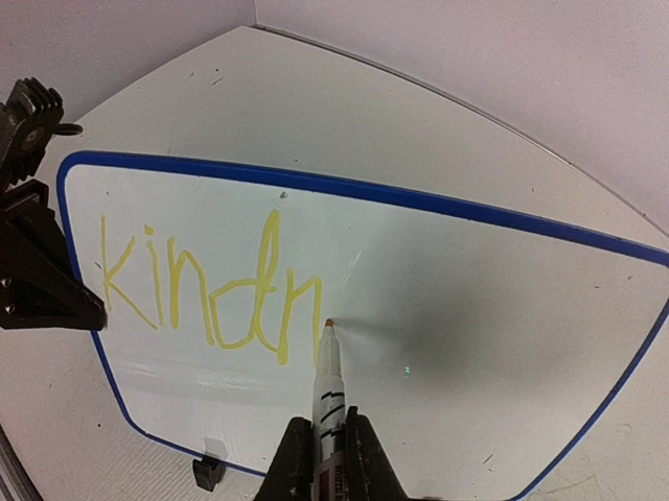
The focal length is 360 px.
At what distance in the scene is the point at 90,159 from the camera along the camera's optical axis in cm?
12.9

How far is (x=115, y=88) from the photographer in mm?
527

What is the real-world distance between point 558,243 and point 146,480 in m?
0.318

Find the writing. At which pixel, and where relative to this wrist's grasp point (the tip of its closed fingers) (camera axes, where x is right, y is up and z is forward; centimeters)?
(212, 294), offset (-5.0, 3.3, 5.3)

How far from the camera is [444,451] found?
17.2 cm

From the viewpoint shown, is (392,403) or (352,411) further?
(392,403)

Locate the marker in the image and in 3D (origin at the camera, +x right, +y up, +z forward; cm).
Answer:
(329, 391), at (0.1, -4.1, 10.0)

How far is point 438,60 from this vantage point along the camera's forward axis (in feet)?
1.652

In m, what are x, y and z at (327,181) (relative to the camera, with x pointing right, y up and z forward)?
(0.000, 0.024, 0.118)

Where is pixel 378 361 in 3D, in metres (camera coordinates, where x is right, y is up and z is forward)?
(0.022, -0.047, 0.148)

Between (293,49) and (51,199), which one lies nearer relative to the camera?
(51,199)

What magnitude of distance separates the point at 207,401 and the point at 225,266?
0.095 meters

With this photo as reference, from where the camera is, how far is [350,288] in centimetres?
13.3

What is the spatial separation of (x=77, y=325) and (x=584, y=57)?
0.597 meters

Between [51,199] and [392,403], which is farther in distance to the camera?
[51,199]

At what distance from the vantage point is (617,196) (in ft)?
1.352

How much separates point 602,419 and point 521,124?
428 millimetres

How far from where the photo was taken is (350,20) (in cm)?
55.2

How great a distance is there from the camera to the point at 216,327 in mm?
155
